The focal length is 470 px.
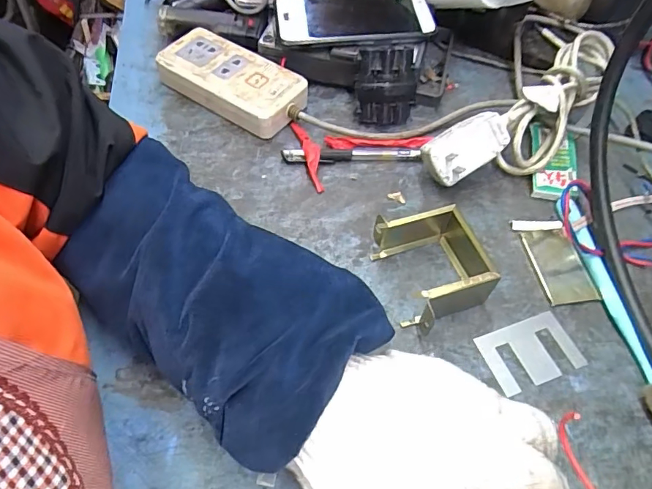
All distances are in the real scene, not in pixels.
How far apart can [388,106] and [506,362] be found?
0.811 feet

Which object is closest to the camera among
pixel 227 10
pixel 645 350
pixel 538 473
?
pixel 538 473

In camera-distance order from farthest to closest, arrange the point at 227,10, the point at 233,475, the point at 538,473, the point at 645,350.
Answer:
1. the point at 227,10
2. the point at 645,350
3. the point at 233,475
4. the point at 538,473

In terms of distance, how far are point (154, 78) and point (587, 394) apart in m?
0.492

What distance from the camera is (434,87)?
50.2 centimetres

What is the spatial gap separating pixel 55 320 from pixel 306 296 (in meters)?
0.125

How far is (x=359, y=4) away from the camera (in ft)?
1.586

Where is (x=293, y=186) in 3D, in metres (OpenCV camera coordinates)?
(-0.029, -0.052, 0.416)

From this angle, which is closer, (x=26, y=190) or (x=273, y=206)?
(x=26, y=190)

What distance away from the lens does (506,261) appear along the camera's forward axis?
1.241ft

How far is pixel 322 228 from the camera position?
0.392 m

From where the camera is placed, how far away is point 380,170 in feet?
1.410

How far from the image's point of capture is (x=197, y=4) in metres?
0.524

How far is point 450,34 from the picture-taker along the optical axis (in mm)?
517

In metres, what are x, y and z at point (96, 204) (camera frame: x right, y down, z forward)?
(-0.139, -0.024, 0.278)

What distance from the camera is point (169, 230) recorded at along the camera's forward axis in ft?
0.876

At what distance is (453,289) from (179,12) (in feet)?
1.404

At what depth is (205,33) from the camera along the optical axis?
0.487m

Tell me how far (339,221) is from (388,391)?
18.0cm

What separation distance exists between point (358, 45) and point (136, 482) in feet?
1.329

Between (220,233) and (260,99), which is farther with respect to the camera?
(260,99)

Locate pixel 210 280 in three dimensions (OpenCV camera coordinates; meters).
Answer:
(-0.062, 0.019, 0.248)

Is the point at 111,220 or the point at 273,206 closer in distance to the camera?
the point at 111,220
